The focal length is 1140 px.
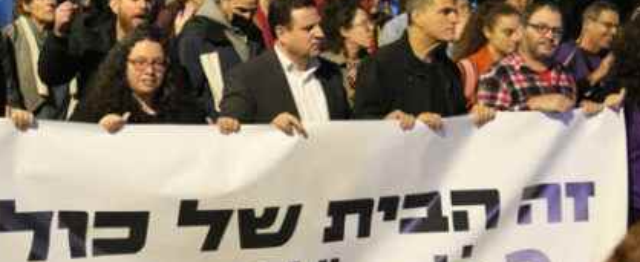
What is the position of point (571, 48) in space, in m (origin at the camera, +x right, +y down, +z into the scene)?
(1.48, -0.50, 7.01)

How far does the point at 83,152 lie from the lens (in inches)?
164

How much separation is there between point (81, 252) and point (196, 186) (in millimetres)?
509

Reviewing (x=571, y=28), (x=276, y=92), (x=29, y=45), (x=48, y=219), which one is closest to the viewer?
(x=48, y=219)

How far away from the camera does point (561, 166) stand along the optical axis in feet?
17.2

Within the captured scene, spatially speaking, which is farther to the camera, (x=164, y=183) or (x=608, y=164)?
(x=608, y=164)

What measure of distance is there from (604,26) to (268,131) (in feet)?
9.04

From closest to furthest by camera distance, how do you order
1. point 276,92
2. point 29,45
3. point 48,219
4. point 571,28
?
point 48,219 < point 276,92 < point 29,45 < point 571,28

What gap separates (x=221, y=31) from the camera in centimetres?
694

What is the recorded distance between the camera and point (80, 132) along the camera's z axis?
4.18m

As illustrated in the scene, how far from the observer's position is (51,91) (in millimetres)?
6481

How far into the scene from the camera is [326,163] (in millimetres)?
4595

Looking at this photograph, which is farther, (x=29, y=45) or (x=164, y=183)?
(x=29, y=45)

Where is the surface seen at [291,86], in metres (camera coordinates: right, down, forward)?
(-0.13, -0.21, 5.31)

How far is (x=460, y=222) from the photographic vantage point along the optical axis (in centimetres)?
490

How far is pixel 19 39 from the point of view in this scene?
652cm

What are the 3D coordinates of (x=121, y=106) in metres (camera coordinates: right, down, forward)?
(-0.86, -0.10, 4.88)

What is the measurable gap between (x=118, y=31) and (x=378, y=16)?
11.6ft

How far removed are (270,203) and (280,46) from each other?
1.15 m

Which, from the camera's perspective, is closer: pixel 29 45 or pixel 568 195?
pixel 568 195

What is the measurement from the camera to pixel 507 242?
5017 millimetres

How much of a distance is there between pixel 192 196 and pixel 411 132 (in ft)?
3.30

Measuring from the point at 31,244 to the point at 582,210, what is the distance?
8.26 feet
